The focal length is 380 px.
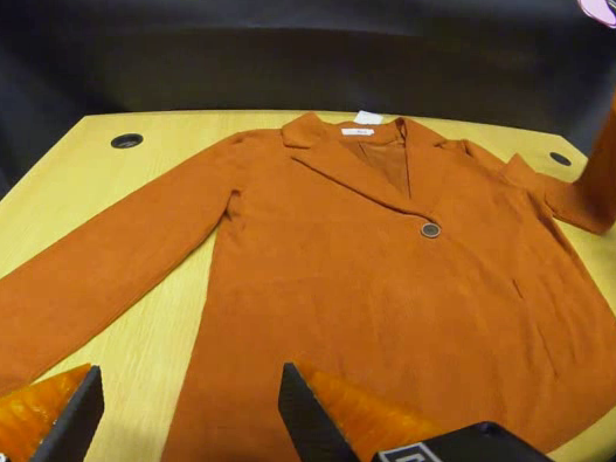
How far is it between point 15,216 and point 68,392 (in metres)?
0.37

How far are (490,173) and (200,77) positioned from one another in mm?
499

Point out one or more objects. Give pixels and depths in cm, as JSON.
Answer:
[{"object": "table", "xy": [140, 343], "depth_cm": 25.2}, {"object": "coat", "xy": [386, 296], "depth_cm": 32.4}, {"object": "button", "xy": [430, 229], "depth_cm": 40.5}]

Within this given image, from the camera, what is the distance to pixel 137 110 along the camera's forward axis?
0.60 m

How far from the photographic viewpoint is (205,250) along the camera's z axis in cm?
34.9

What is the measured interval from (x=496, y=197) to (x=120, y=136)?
0.58 metres

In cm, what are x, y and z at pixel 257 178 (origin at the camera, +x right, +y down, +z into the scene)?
(-6.1, -7.4, 45.7)

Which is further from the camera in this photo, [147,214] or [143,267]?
[147,214]

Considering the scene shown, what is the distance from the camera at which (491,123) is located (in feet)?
2.31

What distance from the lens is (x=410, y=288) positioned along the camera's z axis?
1.093 ft

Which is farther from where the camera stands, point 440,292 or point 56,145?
point 56,145

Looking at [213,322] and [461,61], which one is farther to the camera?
[461,61]

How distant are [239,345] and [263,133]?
1.272ft

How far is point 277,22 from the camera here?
0.51 metres

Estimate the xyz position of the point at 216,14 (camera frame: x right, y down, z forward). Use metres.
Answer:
(-0.115, -0.383, 0.481)

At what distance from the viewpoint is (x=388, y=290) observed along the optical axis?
0.33 m

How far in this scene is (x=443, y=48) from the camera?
57.2 cm

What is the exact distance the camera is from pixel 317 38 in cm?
53.3
